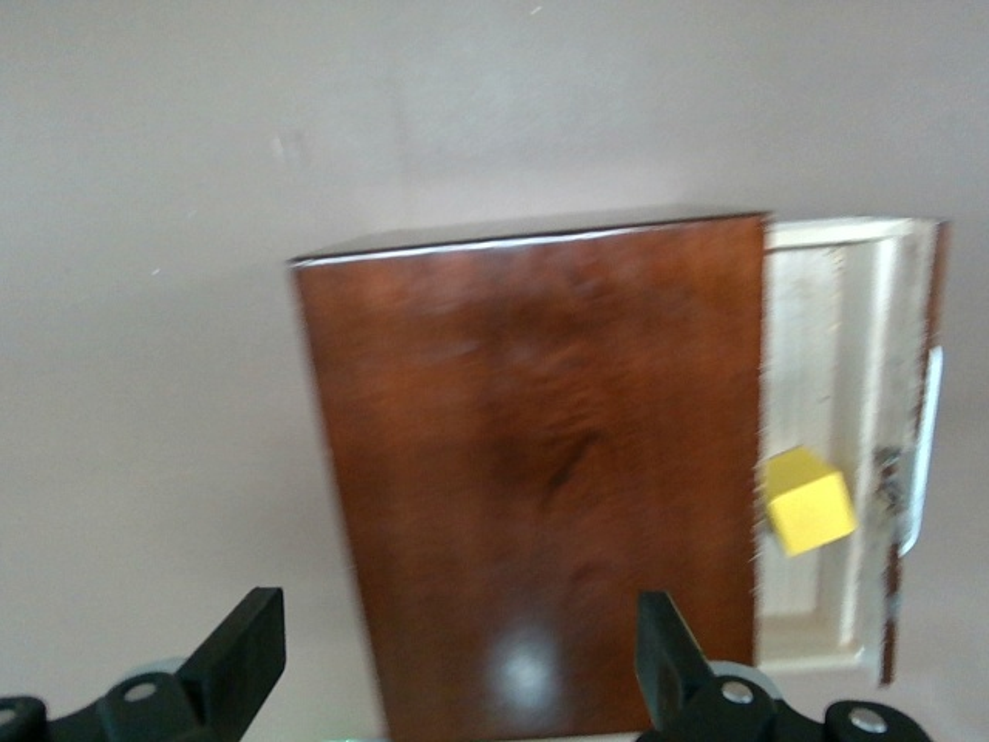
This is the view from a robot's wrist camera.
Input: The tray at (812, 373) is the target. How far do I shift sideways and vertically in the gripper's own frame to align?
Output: It's 24.8 centimeters to the right and 4.0 centimeters up.
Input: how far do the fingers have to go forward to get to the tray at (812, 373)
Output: About 29.5 centimeters, forward only.
